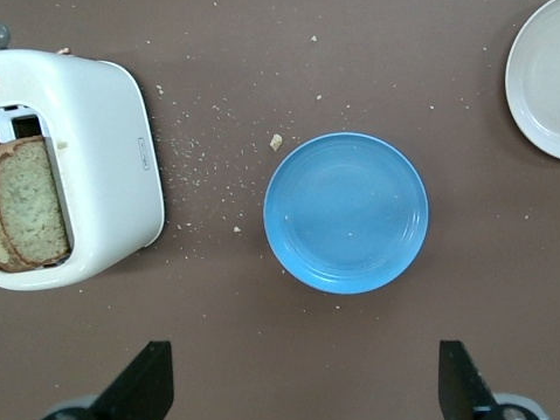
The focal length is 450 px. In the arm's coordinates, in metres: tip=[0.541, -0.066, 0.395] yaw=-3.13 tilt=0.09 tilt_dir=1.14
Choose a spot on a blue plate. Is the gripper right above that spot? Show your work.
Blue plate: pixel (346, 202)
Spot straight below the gripper: (339, 176)
Gap right in the picture ≈ 0.008 m
Gap up in the picture ≈ -0.034 m
Picture right, in the arm's axes = (cos(yaw), sin(yaw)) = (cos(-3.13), sin(-3.13)) = (-1.000, -0.012)
Picture up, in the arm's axes = (-sin(yaw), cos(yaw)) = (0.012, -1.000)
Move = gap right × picture right + gap up × picture up = 0.008 × (-1.000, -0.012) + (-0.034) × (0.012, -1.000) = (-0.008, 0.034) m
Target = tip + move = (0.541, -0.066) + (-0.008, 0.034) = (0.533, -0.032) m
Distance to move = √((-0.008)² + 0.034²) = 0.035 m
Lined up (within 0.02 m)? 0.035 ≥ 0.02, so no
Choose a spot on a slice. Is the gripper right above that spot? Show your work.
Slice: pixel (11, 180)
Spot straight below the gripper: (339, 176)
Gap right in the picture ≈ -0.257 m
Gap up in the picture ≈ 0.034 m
Picture right, in the arm's axes = (cos(yaw), sin(yaw)) = (cos(-3.13), sin(-3.13)) = (-1.000, -0.012)
Picture up, in the arm's axes = (-sin(yaw), cos(yaw)) = (0.012, -1.000)
Move = gap right × picture right + gap up × picture up = -0.257 × (-1.000, -0.012) + 0.034 × (0.012, -1.000) = (0.257, -0.031) m
Target = tip + move = (0.541, -0.066) + (0.257, -0.031) = (0.798, -0.097) m
Distance to move = √(0.257² + (-0.031)²) = 0.259 m
Lined up (within 0.02 m)? 0.259 ≥ 0.02, so no
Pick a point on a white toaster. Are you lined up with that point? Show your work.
White toaster: pixel (16, 93)
Spot straight below the gripper: (339, 176)
Gap right in the picture ≈ -0.278 m
Gap up in the picture ≈ 0.104 m
Picture right, in the arm's axes = (cos(yaw), sin(yaw)) = (cos(-3.13), sin(-3.13)) = (-1.000, -0.012)
Picture up, in the arm's axes = (-sin(yaw), cos(yaw)) = (0.012, -1.000)
Move = gap right × picture right + gap up × picture up = -0.278 × (-1.000, -0.012) + 0.104 × (0.012, -1.000) = (0.279, -0.101) m
Target = tip + move = (0.541, -0.066) + (0.279, -0.101) = (0.820, -0.167) m
Distance to move = √(0.279² + (-0.101)²) = 0.297 m
Lined up (within 0.02 m)? 0.297 ≥ 0.02, so no
